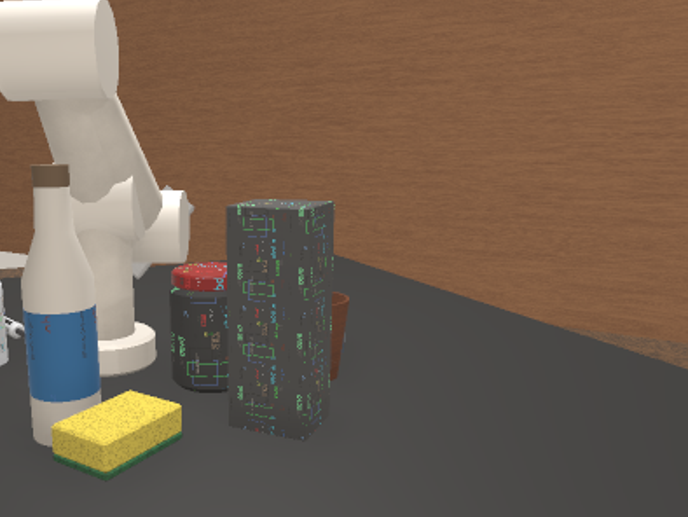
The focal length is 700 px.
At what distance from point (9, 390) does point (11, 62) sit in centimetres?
32.3

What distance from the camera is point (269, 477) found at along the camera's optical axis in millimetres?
516

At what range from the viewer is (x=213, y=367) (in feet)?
2.186

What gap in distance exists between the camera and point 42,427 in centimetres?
53.8

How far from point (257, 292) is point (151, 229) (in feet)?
0.773

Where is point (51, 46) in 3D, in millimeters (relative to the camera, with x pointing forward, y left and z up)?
(546, 239, 176)

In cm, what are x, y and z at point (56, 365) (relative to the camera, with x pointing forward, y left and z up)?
(52.7, 23.0, -8.6)

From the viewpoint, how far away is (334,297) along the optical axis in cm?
75.4

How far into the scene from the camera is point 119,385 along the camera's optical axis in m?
0.684

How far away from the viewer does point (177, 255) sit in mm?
770

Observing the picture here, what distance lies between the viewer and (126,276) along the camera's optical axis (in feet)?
2.381

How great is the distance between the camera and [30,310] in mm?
521

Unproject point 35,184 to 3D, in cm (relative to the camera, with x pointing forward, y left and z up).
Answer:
(51.7, 24.1, 6.0)

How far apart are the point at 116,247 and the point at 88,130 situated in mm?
139

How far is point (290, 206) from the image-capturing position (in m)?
0.559
